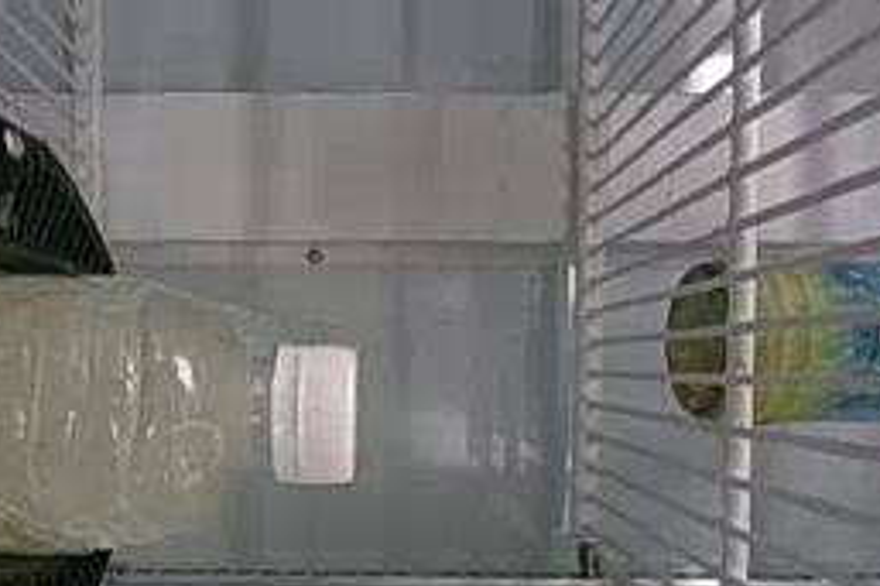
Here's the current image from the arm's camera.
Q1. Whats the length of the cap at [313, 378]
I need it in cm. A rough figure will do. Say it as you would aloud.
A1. three centimetres

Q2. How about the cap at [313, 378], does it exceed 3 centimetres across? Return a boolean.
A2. false

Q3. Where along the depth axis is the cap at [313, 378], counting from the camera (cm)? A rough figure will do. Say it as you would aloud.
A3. sixteen centimetres

